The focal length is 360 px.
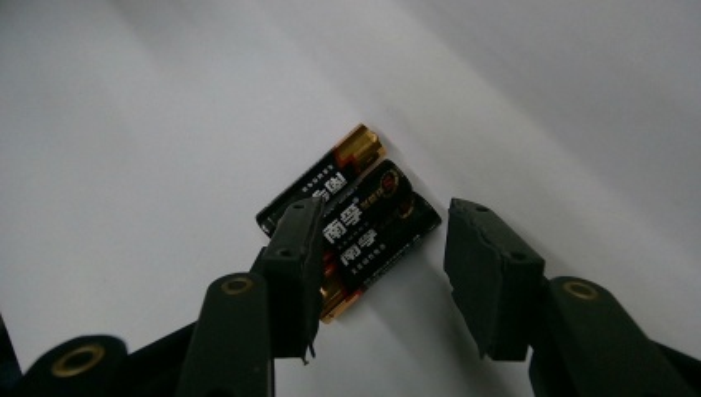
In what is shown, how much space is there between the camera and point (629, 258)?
104mm

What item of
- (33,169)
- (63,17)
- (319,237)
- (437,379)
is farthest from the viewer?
(63,17)

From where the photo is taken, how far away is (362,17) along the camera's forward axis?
0.487 feet

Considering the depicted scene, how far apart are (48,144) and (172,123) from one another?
70mm

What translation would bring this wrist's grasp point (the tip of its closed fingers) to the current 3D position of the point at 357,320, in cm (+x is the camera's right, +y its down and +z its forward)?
(-0.6, 3.3, 0.5)

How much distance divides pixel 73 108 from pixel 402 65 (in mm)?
161

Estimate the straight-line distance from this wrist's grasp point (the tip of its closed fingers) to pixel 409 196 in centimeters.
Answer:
1.2

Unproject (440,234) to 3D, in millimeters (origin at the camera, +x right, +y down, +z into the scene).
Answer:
(30, 12, 118)

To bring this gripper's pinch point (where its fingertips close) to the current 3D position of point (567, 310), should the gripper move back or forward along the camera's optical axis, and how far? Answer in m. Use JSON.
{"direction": "back", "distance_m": 0.054}

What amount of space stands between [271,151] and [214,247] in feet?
0.142

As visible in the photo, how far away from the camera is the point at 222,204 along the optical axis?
0.464 ft

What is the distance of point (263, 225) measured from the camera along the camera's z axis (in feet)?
0.376

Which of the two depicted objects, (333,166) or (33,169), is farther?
(33,169)

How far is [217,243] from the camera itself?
0.137 metres

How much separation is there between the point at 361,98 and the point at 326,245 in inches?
2.39

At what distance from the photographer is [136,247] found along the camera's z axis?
146 millimetres

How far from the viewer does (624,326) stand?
0.055 m

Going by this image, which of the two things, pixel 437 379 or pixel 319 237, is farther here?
pixel 437 379

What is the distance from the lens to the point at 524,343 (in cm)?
7.0

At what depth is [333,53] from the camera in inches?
5.80

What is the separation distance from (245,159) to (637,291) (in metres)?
0.137

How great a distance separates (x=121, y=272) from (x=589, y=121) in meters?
0.181

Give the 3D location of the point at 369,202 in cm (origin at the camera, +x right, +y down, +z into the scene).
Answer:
(0.6, 0.1, 11.3)

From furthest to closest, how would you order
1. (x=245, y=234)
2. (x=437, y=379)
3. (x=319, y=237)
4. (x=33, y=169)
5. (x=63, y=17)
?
(x=63, y=17) → (x=33, y=169) → (x=245, y=234) → (x=437, y=379) → (x=319, y=237)

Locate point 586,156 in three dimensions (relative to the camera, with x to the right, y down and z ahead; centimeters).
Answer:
(7.5, -1.3, 11.4)

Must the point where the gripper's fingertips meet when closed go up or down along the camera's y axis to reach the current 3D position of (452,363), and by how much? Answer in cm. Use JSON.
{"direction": "down", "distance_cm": 4.3}
